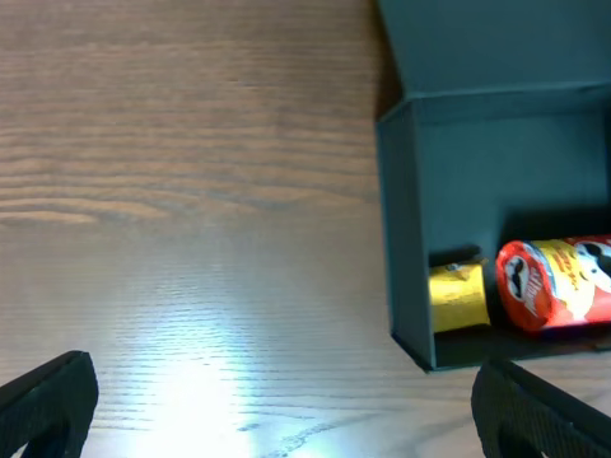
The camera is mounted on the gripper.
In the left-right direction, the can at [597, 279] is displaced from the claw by twenty-two centimetres right.
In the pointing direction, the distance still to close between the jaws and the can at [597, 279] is seventeen centimetres.
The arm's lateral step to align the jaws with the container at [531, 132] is twenty-one centimetres right.
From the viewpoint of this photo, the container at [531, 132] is thirty-five centimetres away.
